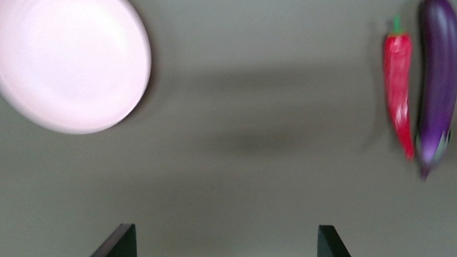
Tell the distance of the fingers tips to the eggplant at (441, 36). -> 354mm
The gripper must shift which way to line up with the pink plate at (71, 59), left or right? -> left
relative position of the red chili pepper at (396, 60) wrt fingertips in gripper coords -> right: 198mm, up: 111mm, forward: 233mm
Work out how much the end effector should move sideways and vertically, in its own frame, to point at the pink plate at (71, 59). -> left: 218mm, up: 113mm
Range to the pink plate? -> 396mm
